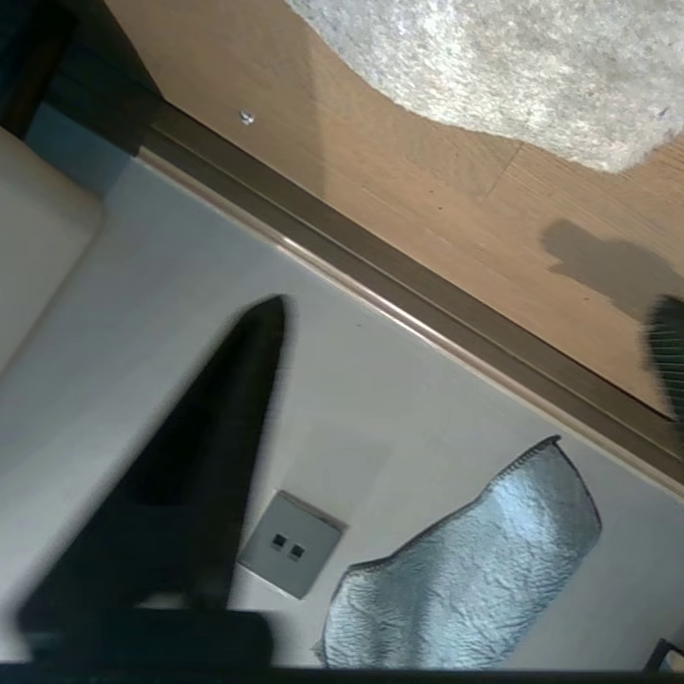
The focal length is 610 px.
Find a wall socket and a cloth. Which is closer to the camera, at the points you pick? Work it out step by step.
Wall socket: at (289, 547), depth ≈ 67.6 cm
Cloth: at (584, 77), depth ≈ 23.4 cm
Comparison: 23.4 < 67.6
Closer: cloth
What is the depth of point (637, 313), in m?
0.474
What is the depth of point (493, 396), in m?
0.712
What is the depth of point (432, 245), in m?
0.615
